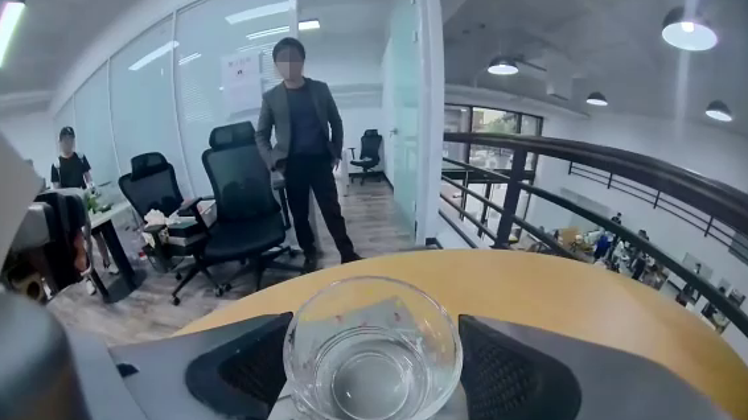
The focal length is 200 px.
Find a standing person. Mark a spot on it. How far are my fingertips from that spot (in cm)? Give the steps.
Where the fingertips would meet: pixel (362, 316), depth ≈ 10.7 cm
Standing person: pixel (298, 151), depth ≈ 116.7 cm
Forward = object depth - fingertip depth = 116.7 - 10.7 = 106.0 cm
Right of the fingertips ≈ -47.3 cm
Down from the fingertips ≈ -49.8 cm
Straight-line distance = √(forward² + right² + down²) = √(106.0² + (-47.3)² + (-49.8)²) = 126.3 cm
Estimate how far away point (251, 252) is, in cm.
104.6
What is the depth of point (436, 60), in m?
1.155
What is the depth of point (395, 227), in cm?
215.9
